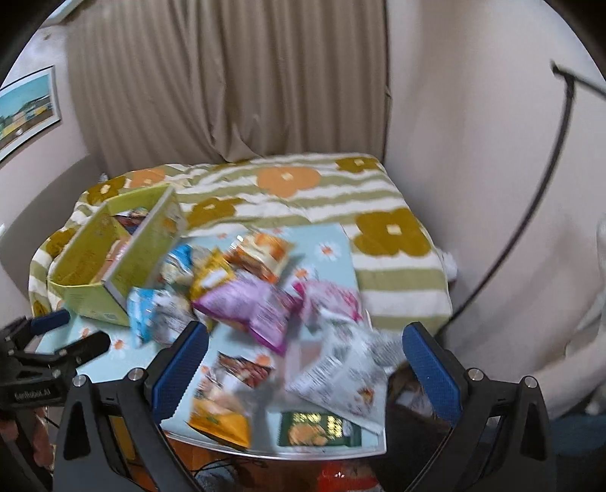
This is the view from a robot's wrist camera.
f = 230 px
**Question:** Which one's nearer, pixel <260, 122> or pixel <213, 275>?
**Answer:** pixel <213, 275>

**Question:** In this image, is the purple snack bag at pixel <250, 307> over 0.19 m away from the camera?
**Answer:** Yes.

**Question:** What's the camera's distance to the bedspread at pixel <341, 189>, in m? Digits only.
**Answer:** 0.932

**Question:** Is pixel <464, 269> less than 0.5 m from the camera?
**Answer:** No.

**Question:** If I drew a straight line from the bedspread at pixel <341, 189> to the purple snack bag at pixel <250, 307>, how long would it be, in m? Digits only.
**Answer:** 0.781

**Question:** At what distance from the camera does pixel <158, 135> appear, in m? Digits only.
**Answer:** 1.175

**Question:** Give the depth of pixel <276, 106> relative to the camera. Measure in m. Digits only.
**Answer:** 1.144

